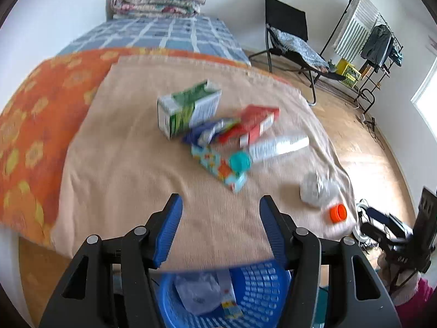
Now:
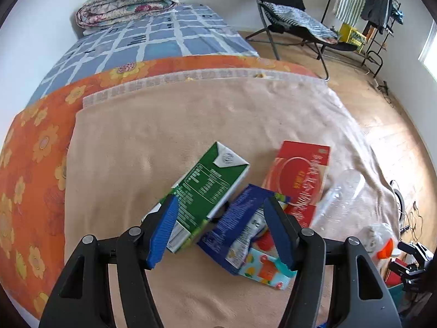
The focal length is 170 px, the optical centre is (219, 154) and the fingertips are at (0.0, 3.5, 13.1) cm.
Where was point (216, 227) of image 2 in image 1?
[191, 132]
